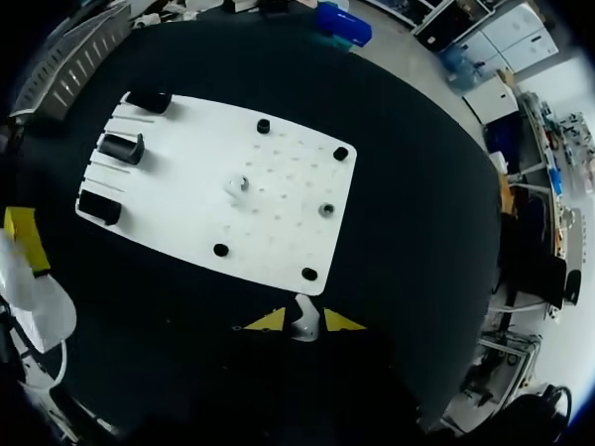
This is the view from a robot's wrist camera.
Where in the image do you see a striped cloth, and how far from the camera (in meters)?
I don't see a striped cloth.

Can the camera see the board right now?
yes

Pixel column 294, row 59 closer than 0.5 m to the lens?
yes

